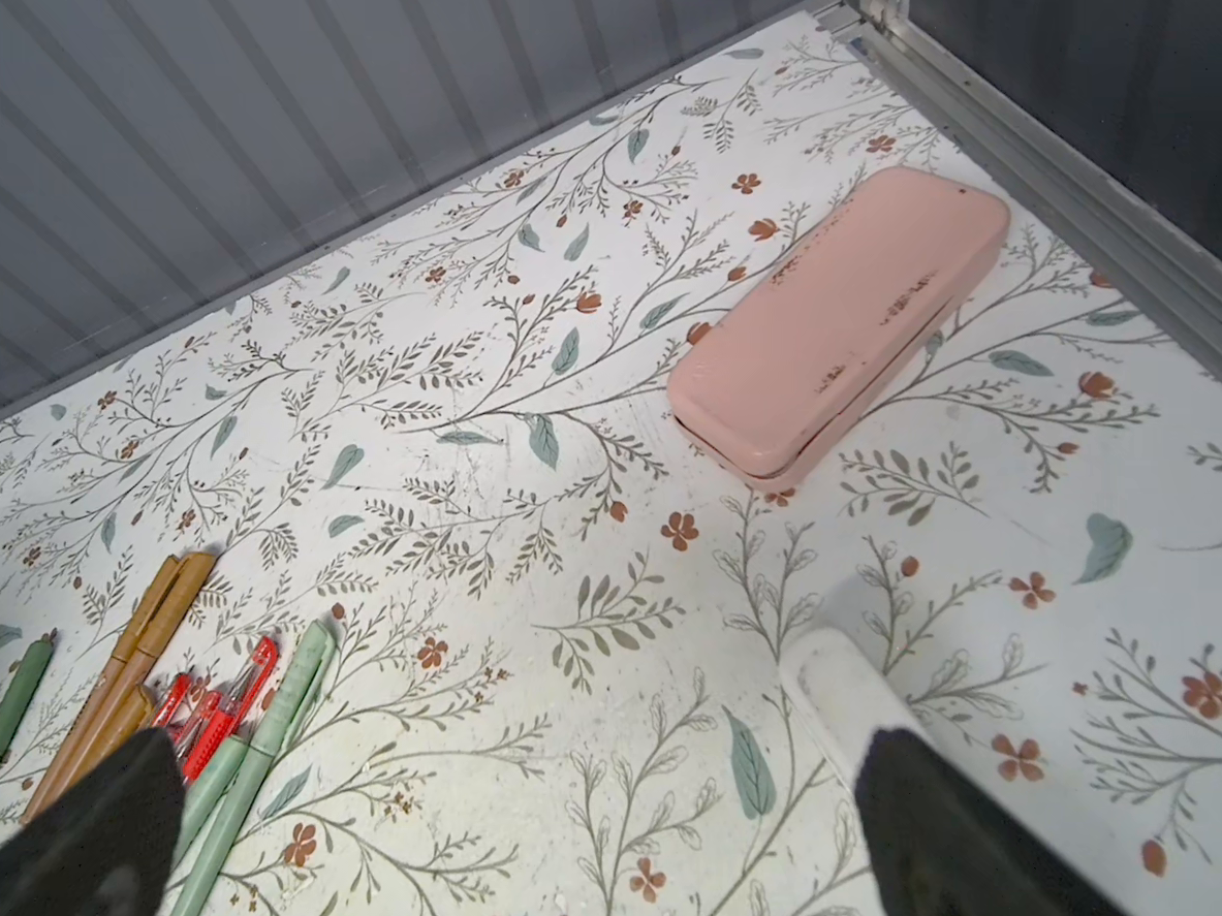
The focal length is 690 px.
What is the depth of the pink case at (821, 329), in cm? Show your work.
Physical span ≈ 16.6 cm
Edges: (709, 449), (961, 183)
Span in the image = √((961 − 709)² + (449 − 183)²) = 366 px
Depth = focal length × physical span ÷ span in the image = 690 × 16.6 ÷ 366 = 31.3 cm
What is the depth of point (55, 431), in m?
0.56
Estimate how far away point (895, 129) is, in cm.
39.7
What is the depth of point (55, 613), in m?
0.45
